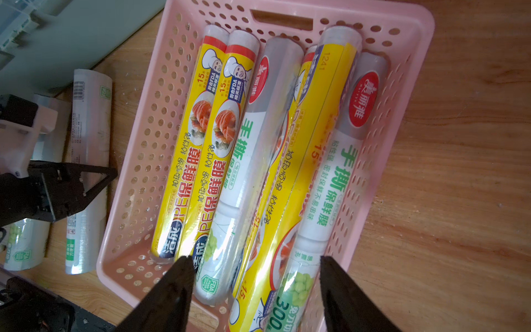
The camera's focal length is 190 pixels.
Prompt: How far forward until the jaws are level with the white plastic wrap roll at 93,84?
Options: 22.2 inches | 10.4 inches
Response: 10.4 inches

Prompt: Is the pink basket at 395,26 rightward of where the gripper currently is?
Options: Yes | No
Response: Yes

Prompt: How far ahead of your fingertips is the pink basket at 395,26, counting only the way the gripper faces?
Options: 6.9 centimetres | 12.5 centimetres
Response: 12.5 centimetres

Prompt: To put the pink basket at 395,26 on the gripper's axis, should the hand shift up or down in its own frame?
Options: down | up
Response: up

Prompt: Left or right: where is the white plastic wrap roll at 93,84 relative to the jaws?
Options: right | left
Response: left

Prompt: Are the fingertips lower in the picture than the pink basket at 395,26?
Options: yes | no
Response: yes

